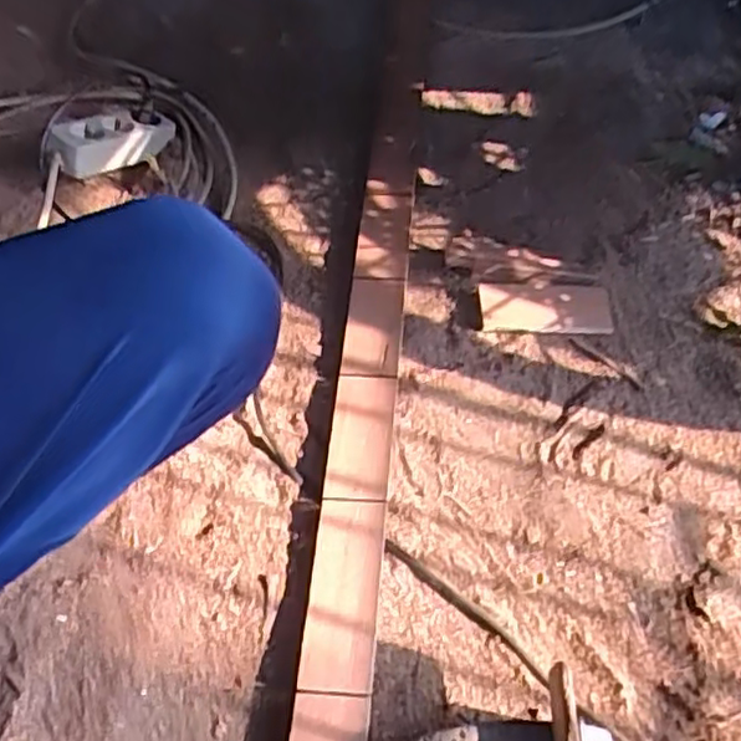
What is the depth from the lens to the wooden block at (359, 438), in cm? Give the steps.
Edges: (365, 376), (354, 500)
Real size across the line of sight ~ 10.9 cm
Size in the image = sqrt((365 - 354)**2 + (500 - 376)**2) = 124 px
Focal length ~ 800 px
Depth = focal length * real size / size in the image = 800 * 10.9 / 124 = 70.3 cm
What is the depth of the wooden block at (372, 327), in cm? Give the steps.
Edges: (379, 279), (369, 376)
Real size across the line of sight ~ 9.4 cm
Size in the image = sqrt((379 - 369)**2 + (376 - 279)**2) = 98 px
Depth = focal length * real size / size in the image = 800 * 9.4 / 98 = 76.7 cm
